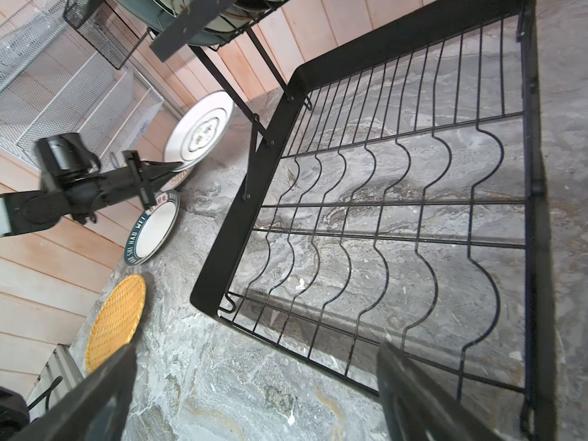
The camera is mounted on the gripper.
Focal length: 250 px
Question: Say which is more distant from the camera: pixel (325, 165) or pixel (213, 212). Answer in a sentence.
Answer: Out of pixel (325, 165) and pixel (213, 212), the one further from the camera is pixel (213, 212).

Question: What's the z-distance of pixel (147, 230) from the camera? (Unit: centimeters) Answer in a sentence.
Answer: The estimated depth of pixel (147, 230) from the camera is 58.9 centimeters.

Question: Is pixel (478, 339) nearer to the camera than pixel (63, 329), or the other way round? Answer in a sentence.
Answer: Between pixel (63, 329) and pixel (478, 339), the one more in the foreground is pixel (478, 339).

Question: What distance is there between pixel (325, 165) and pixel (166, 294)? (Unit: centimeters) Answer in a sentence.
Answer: In the real scene, pixel (325, 165) and pixel (166, 294) are separated by 35.3 centimeters, point to point.

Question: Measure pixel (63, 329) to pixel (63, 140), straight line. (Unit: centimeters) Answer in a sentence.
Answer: Pixel (63, 329) and pixel (63, 140) are 52.0 centimeters apart.

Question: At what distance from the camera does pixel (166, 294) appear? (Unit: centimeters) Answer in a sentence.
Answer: The distance between the camera and pixel (166, 294) comes out to 43.0 centimeters.

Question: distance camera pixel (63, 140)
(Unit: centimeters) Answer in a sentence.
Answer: The camera is separated from pixel (63, 140) by 34.5 centimeters.

